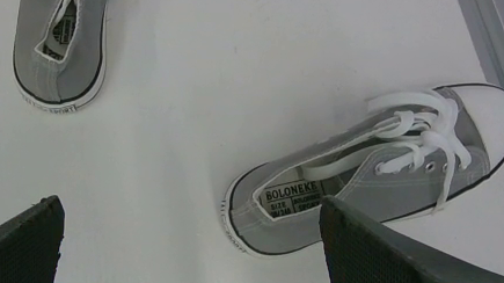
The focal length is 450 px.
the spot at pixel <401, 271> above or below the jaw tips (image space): below
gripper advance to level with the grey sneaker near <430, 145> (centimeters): 10.9
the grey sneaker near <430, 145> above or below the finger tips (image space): above
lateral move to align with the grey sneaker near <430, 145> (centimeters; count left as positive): -15.7
